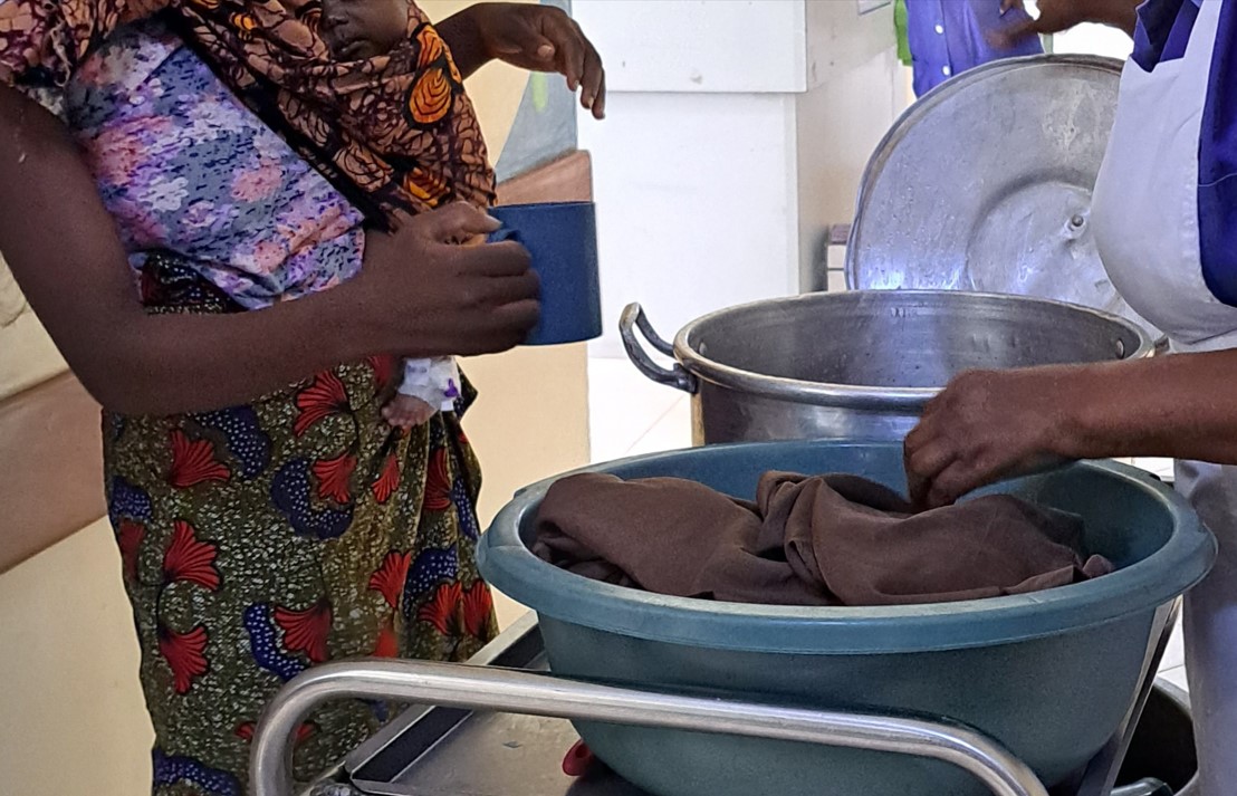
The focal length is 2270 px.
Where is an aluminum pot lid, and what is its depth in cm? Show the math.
Pixel: (993, 186)
Edges: (851, 286), (1119, 80)
Size in the image = sqrt((1119 - 851)^2 + (286 - 80)^2) = 338 px
Physical size ≈ 34.6 cm
Depth = focal length * physical size / size in the image = 2270 * 34.6 / 338 = 232.4 cm
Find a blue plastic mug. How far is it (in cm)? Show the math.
Pixel: (559, 266)
Edges: (542, 203), (579, 342)
Size in the image = sqrt((579 - 542)^2 + (342 - 203)^2) = 144 px
Physical size ≈ 11.6 cm
Depth = focal length * physical size / size in the image = 2270 * 11.6 / 144 = 182.9 cm
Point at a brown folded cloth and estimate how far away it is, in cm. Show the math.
Pixel: (805, 542)
Edges: (538, 527), (1108, 562)
Size in the image = sqrt((1108 - 538)^2 + (562 - 527)^2) = 571 px
Physical size ≈ 36.9 cm
Depth = focal length * physical size / size in the image = 2270 * 36.9 / 571 = 146.7 cm
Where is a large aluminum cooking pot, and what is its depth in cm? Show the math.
Pixel: (861, 357)
Edges: (642, 372), (1140, 327)
Size in the image = sqrt((1140 - 642)^2 + (372 - 327)^2) = 500 px
Physical size ≈ 45.4 cm
Depth = focal length * physical size / size in the image = 2270 * 45.4 / 500 = 206.1 cm
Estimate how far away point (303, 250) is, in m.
1.92
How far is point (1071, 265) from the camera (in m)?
2.30
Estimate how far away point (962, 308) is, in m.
2.08
